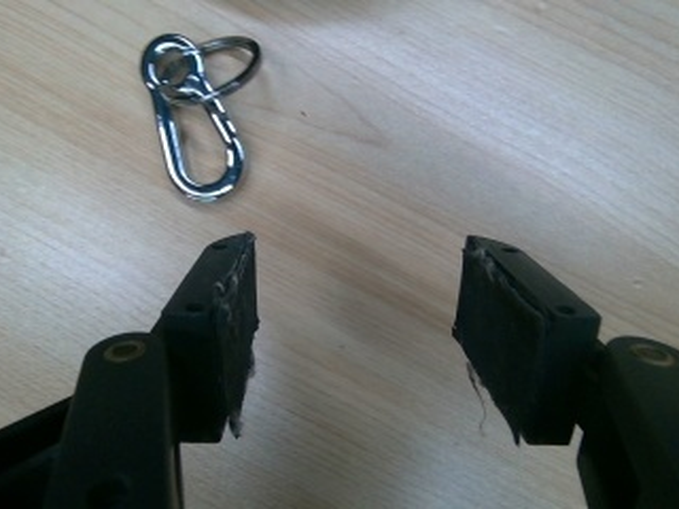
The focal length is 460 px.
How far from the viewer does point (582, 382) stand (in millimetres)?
73

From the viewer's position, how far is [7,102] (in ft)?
0.443

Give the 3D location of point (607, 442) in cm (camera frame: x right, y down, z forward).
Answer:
(3.8, 2.7, 6.6)

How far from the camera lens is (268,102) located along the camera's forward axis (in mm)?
137

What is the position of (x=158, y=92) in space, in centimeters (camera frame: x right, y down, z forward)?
(-5.2, -4.7, 13.0)

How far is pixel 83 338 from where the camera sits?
0.446 feet

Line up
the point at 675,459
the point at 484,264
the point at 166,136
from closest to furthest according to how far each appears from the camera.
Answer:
the point at 675,459 → the point at 484,264 → the point at 166,136

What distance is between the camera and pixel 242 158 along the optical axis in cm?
13.2

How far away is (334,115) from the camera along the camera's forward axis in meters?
0.137

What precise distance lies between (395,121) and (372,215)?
0.094ft

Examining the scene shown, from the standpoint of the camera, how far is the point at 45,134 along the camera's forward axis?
135mm

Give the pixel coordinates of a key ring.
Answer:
(194, 117)

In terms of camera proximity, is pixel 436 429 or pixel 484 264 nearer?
pixel 484 264

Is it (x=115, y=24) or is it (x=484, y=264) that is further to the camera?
(x=115, y=24)

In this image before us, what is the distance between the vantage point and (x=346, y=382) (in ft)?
0.451

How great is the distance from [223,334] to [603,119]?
128 mm

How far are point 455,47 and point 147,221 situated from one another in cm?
10.5

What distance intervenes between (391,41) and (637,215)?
3.51 inches
